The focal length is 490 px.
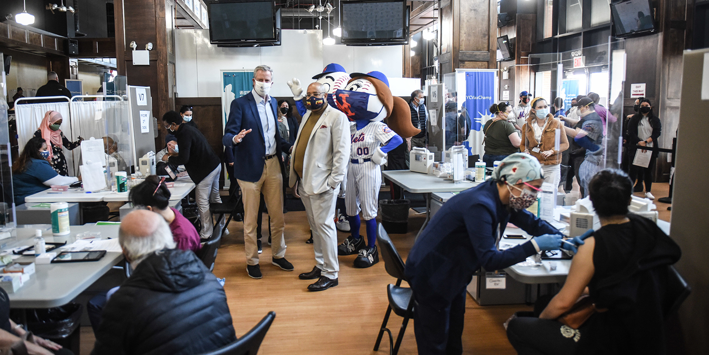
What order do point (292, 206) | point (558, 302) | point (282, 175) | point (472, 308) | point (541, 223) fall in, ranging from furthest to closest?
1. point (292, 206)
2. point (282, 175)
3. point (472, 308)
4. point (541, 223)
5. point (558, 302)

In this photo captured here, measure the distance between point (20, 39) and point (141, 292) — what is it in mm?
10518

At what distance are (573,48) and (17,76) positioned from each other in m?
12.6

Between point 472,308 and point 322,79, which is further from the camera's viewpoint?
point 322,79

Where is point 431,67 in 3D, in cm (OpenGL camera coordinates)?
(267, 383, -1697)

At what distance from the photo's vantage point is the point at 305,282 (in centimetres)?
420

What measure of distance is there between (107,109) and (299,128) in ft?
8.50

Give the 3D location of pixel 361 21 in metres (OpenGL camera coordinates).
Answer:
(0.11, 2.53, -7.96)

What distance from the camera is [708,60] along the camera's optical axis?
7.20 ft

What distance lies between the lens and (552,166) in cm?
523

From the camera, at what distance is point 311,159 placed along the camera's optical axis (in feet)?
12.7

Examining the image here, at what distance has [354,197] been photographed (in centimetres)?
459

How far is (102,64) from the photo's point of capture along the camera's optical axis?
14.2 m

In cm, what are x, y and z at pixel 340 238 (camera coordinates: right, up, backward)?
(-16, -70, -563)

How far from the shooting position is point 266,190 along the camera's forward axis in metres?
4.26

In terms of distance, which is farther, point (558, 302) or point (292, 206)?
point (292, 206)

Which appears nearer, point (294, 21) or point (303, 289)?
point (303, 289)

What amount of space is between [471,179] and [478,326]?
1756 mm

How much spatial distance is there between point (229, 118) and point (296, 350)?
201 centimetres

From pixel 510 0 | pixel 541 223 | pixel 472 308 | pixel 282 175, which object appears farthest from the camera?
pixel 510 0

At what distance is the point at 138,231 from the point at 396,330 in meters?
2.04

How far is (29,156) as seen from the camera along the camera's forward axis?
14.2ft

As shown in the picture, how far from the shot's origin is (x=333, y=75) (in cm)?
488
